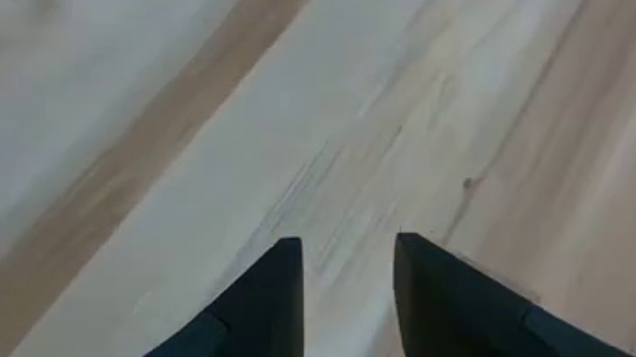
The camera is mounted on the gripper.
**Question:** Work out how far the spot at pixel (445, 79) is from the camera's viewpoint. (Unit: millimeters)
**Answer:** 216 millimeters.

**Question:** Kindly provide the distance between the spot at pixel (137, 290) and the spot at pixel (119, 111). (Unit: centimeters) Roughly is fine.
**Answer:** 8 centimeters.

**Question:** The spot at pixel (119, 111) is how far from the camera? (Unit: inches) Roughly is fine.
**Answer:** 9 inches.

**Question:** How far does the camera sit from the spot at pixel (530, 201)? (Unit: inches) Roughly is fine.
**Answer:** 7 inches.

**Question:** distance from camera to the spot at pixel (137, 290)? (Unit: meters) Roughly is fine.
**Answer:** 0.19 meters.

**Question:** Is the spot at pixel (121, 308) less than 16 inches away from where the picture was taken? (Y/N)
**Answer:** Y.

